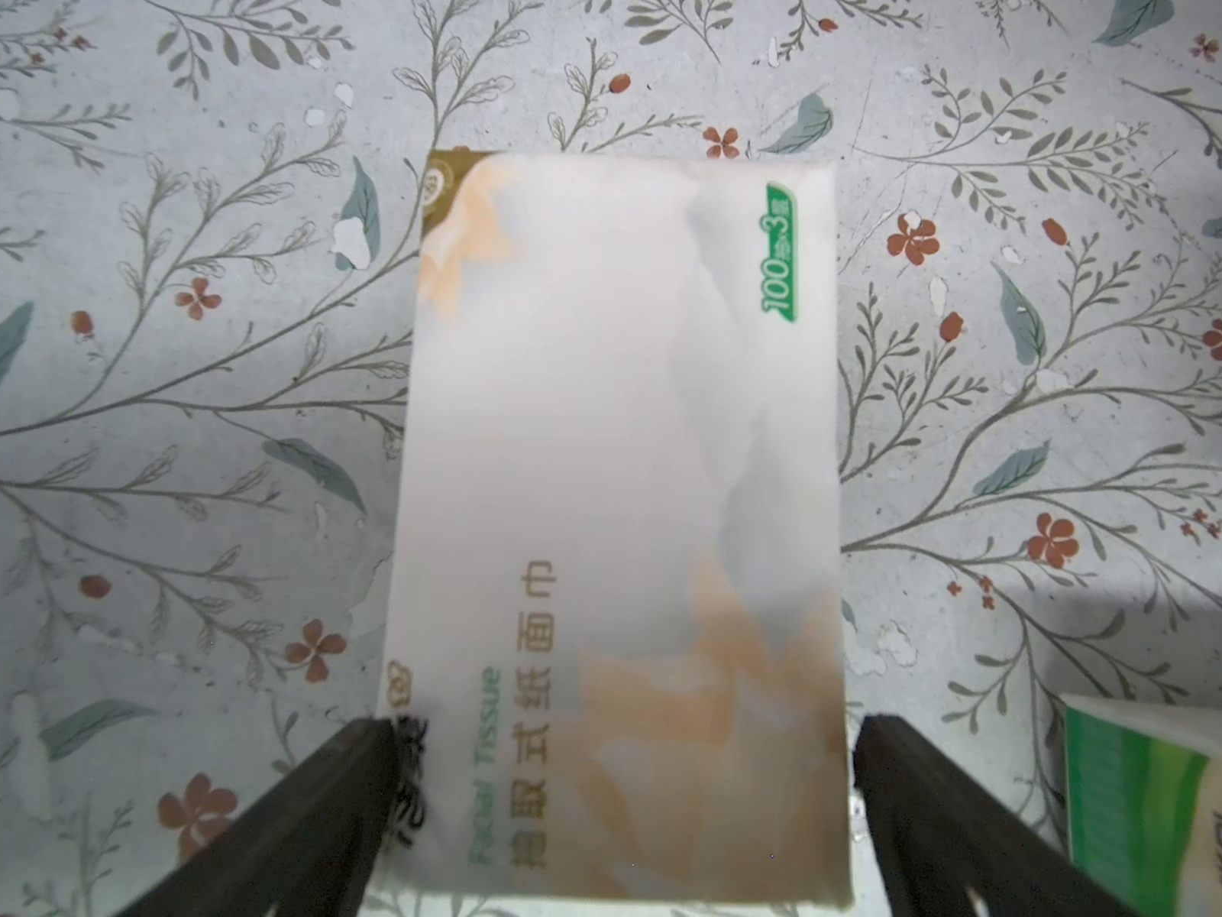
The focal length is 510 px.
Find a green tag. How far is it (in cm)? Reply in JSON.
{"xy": [780, 251], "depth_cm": 10.2}
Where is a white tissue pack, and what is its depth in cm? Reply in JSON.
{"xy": [625, 493], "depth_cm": 9.4}
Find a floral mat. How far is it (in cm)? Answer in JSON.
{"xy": [1133, 475], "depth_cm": 15.3}
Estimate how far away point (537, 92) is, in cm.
16.5
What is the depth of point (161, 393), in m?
0.145
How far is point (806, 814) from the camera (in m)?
0.087
